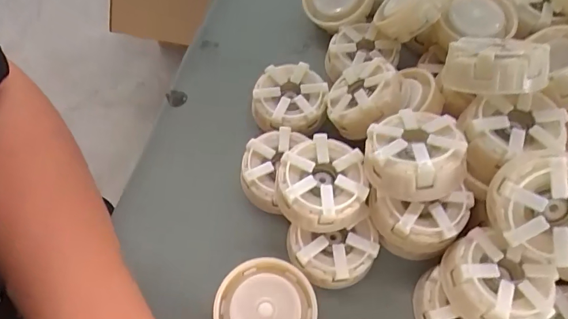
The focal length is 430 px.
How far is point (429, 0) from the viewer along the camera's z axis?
0.328 m

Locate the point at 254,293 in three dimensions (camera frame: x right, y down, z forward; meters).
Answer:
(-0.019, 0.086, 0.272)

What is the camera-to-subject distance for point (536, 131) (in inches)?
10.46

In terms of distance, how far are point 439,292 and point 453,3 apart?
0.718ft

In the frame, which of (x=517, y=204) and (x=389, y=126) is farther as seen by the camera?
(x=389, y=126)

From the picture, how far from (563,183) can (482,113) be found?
0.220 feet

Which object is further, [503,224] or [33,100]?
[33,100]

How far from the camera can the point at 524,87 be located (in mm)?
261

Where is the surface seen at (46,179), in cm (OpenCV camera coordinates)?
(-15.7, 1.3, 28.2)

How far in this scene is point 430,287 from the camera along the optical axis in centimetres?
27.9

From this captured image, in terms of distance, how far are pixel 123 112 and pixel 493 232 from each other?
1.044 metres

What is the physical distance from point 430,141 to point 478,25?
136 mm

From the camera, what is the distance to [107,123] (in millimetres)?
1163

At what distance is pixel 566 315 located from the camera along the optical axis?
26.6cm

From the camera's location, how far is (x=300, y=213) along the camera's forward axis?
0.918ft

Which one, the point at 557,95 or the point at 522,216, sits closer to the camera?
the point at 522,216

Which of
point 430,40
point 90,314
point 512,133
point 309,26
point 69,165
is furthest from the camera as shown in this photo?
point 309,26

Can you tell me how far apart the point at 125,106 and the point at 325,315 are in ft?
3.206

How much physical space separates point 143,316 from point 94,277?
0.120 ft

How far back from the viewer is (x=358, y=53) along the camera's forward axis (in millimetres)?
354

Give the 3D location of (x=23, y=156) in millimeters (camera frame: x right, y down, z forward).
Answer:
(-170, -2, 280)

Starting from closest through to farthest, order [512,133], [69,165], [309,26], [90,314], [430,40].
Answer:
[90,314], [512,133], [69,165], [430,40], [309,26]

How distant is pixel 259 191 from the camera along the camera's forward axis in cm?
31.1
